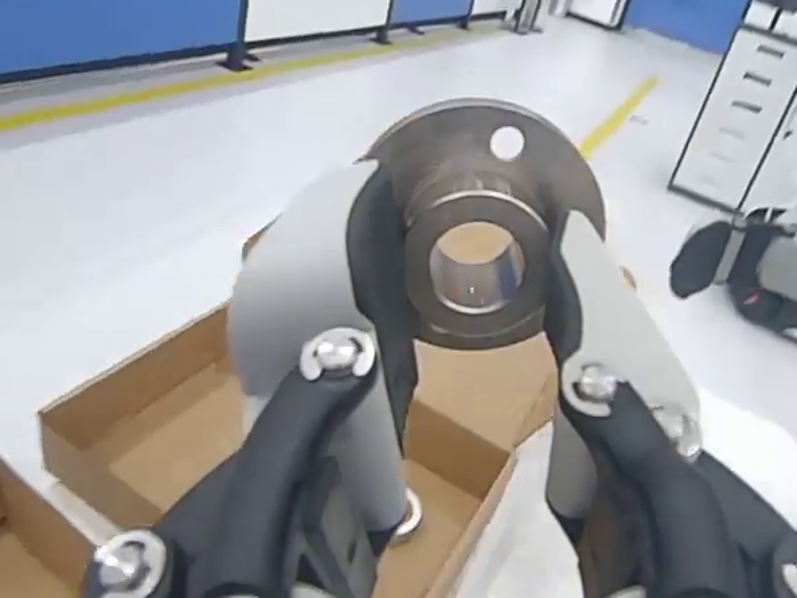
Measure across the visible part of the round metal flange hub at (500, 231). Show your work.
Physical span ~ 5.3 cm
Edge pixels: (465, 99), (529, 336)
Apparent span = sqrt((529 - 465)**2 + (336 - 99)**2) = 245 px
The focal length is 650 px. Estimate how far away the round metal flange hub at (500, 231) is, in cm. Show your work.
Depth = focal length * physical span / apparent span = 650 * 5.3 / 245 = 14.1 cm
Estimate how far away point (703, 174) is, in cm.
380.4
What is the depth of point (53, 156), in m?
1.985
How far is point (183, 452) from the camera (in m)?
0.563
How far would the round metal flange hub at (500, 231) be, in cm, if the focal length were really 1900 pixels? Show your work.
Depth = focal length * physical span / apparent span = 1900 * 5.3 / 245 = 41.1 cm
